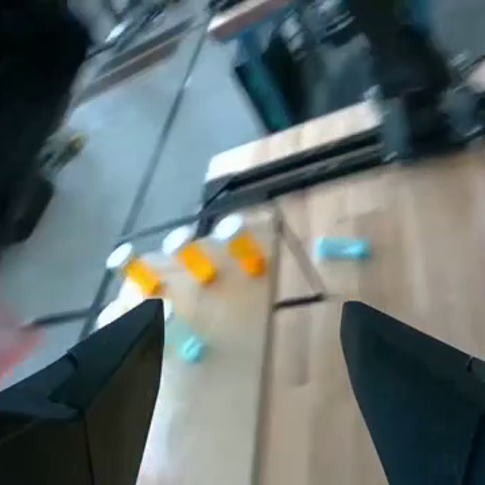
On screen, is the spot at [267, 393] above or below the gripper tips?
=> In the image, the spot at [267, 393] is below the gripper tips.
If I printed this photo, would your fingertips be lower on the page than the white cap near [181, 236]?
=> Yes.
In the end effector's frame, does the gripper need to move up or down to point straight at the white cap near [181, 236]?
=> Move down.
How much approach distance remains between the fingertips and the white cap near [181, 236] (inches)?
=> Still 11.7 in.
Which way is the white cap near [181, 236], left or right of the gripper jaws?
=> Left, that's it.
